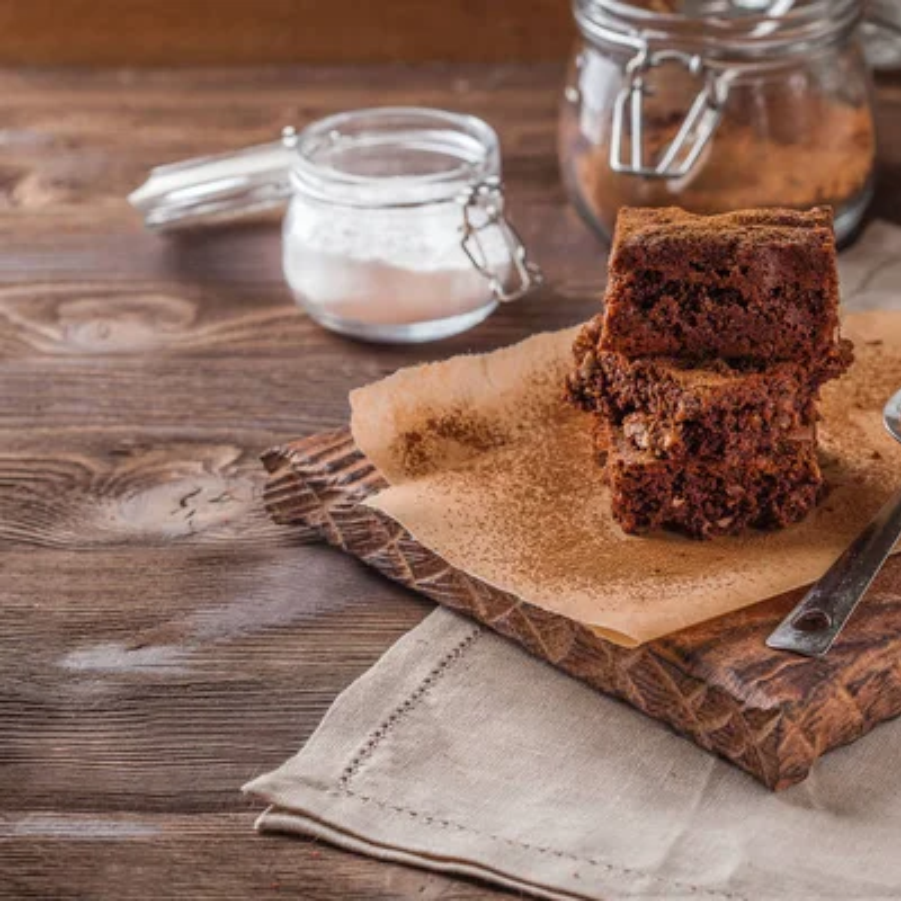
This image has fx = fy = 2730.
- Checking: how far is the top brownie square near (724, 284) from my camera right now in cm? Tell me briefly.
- Approximately 75.2cm.
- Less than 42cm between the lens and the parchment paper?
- no
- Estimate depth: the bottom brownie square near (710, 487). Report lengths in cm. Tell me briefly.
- Close to 75.8cm.
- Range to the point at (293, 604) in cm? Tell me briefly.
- 77.3cm.
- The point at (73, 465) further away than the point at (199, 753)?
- yes
